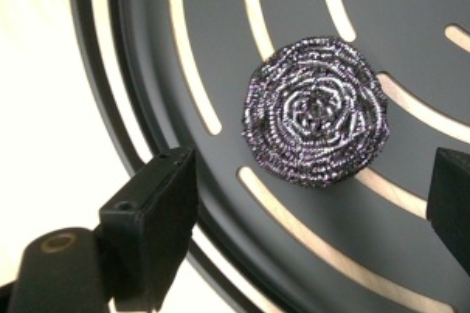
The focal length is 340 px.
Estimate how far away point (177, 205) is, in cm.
8.2
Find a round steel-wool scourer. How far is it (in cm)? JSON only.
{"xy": [315, 124], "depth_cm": 12.5}
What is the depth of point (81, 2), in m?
0.143
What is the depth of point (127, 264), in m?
0.066
